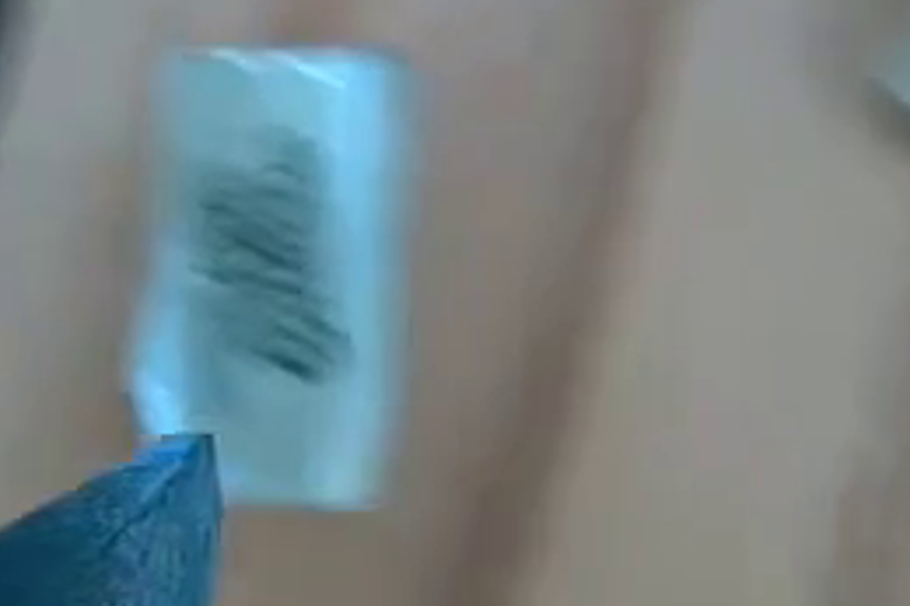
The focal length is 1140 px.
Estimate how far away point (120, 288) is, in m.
0.160
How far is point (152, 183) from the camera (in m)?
0.161
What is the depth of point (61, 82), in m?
0.165
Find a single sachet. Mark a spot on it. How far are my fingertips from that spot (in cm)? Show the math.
Where the fingertips would meet: pixel (597, 479), depth ≈ 10.9 cm
Single sachet: pixel (267, 260), depth ≈ 15.6 cm
Ahead = object depth - fingertip depth = 15.6 - 10.9 = 4.7 cm
Right of the fingertips ≈ -4.1 cm
Down from the fingertips ≈ -2.2 cm
Distance = √(ahead² + right² + down²) = √(4.7² + (-4.1)² + (-2.2)²) = 6.6 cm
